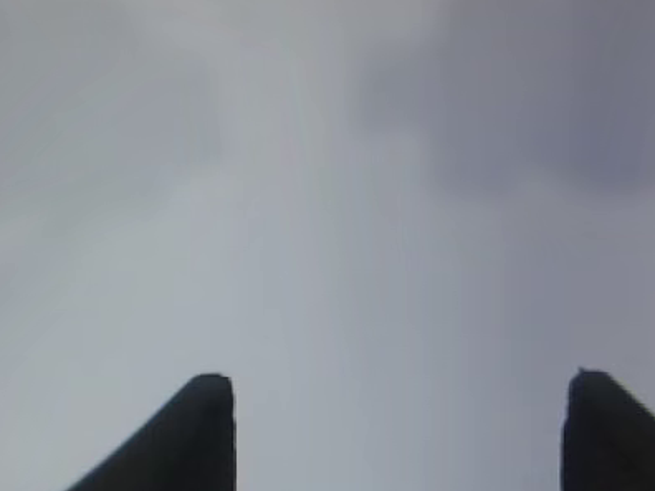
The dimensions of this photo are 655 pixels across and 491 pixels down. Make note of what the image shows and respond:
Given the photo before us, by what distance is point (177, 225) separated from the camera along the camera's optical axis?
0.25m

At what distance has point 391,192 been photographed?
25.1 cm

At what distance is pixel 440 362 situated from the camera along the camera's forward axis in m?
0.26

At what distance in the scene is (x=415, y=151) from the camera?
0.25 m

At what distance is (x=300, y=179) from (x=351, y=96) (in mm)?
30

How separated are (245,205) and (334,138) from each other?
1.35 inches

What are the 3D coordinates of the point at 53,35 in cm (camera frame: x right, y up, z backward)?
(-8.0, 6.2, -24.4)

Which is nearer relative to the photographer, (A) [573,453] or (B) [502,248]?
(A) [573,453]

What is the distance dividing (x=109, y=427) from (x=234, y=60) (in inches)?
4.60

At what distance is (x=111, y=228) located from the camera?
249 millimetres

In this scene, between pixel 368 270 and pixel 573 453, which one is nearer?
pixel 573 453

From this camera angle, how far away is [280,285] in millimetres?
252

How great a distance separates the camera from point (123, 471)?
0.302 feet

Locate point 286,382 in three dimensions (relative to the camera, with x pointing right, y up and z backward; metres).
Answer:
(-0.012, -0.042, -0.254)

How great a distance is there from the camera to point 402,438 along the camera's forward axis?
10.09 inches

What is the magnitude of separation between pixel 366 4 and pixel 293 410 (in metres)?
0.13

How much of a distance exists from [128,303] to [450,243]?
0.327ft

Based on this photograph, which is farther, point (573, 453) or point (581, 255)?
point (581, 255)

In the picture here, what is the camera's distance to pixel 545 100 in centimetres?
25.0

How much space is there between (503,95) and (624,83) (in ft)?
0.13

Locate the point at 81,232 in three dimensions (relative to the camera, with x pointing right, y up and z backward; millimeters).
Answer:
(-73, 4, -249)
